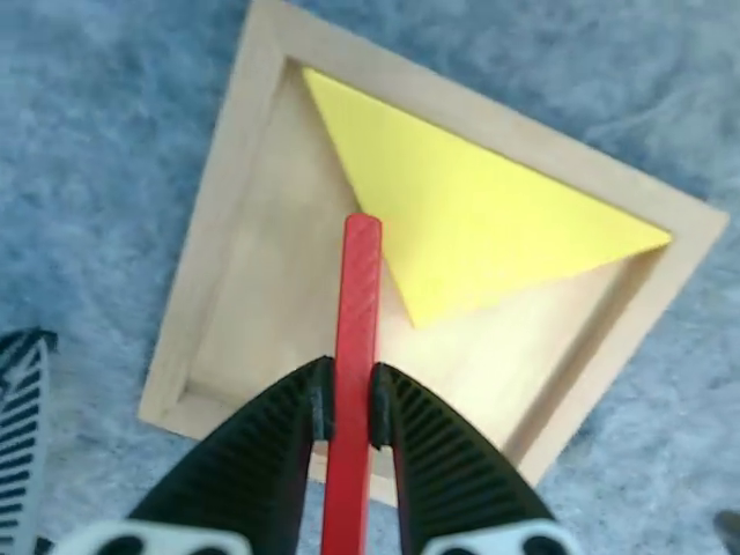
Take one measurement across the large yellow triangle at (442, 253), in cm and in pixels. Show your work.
Physical size ~ 4.7 cm
Edges: (411, 322), (489, 152)
Size in pixels = sqrt((489 - 411)**2 + (322 - 152)**2) = 187 px
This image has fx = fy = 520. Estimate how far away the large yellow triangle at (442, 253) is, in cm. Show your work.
Distance = focal length * physical size / size in pixels = 520 * 4.7 / 187 = 13.1 cm
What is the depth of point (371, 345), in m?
0.119
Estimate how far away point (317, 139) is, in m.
0.125
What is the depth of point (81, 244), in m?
0.141
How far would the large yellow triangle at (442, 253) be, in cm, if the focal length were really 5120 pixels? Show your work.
Distance = focal length * physical size / size in pixels = 5120 * 4.7 / 187 = 128.7 cm
